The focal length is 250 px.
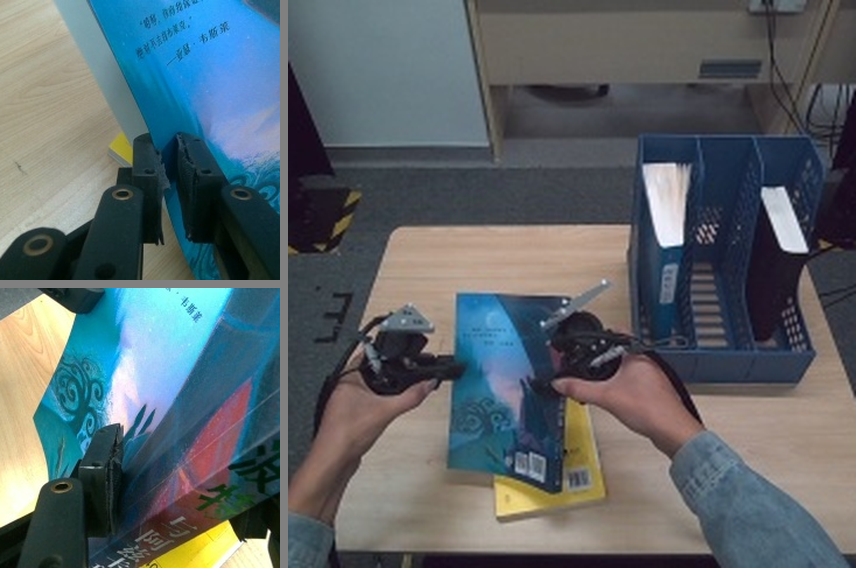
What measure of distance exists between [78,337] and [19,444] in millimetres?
163

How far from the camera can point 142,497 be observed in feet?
0.284

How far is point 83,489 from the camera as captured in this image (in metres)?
0.071

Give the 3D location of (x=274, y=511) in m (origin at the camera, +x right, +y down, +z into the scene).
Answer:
(0.035, 0.022, 0.065)

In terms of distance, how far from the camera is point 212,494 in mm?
74

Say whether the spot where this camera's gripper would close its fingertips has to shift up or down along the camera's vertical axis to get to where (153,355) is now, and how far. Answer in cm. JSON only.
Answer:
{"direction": "up", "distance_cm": 4.1}

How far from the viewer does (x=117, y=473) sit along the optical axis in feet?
0.285

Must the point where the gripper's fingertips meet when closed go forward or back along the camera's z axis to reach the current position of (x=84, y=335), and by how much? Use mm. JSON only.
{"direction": "forward", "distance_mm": 54}

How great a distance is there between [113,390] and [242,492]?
3.76 inches

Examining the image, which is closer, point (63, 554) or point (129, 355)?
point (63, 554)

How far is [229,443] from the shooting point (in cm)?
6.7

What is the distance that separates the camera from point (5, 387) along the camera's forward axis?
1.029 ft

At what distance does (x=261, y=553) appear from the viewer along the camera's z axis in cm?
19.6

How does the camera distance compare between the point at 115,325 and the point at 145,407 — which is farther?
the point at 115,325

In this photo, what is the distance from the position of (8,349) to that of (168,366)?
0.301 metres

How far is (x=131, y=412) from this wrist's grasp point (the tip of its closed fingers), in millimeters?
28

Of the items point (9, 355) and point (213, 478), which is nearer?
point (213, 478)

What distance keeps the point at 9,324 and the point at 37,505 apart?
365mm

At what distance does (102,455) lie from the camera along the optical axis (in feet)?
0.265

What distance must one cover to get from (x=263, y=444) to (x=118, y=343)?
0.106m

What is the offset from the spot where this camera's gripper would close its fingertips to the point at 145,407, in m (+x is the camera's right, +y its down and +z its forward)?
(-0.008, -0.016, 0.007)

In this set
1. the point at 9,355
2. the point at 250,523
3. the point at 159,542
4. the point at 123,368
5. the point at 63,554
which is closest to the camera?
the point at 63,554

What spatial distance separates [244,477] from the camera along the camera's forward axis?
2.66 inches

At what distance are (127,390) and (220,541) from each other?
147 millimetres

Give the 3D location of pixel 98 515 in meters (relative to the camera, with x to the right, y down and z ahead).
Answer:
(-0.012, 0.027, 0.077)

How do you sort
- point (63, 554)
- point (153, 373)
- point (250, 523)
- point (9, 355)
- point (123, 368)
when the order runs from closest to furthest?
point (63, 554)
point (250, 523)
point (153, 373)
point (123, 368)
point (9, 355)

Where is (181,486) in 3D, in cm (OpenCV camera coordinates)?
(1.3, 1.8, 7.8)
